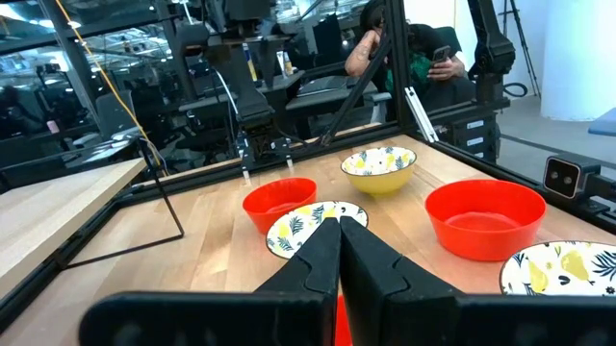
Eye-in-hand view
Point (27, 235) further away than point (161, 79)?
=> no
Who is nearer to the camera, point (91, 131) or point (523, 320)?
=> point (523, 320)
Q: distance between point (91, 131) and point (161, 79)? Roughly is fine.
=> 0.9 m
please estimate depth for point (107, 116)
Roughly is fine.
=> 3.0 m
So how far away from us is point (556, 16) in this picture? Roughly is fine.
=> 2.7 m
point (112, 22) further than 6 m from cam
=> no
